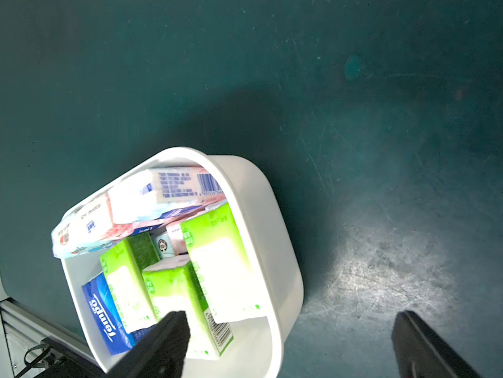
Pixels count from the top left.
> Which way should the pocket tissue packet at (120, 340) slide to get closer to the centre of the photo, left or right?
right
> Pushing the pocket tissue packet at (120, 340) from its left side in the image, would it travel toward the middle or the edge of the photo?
the middle
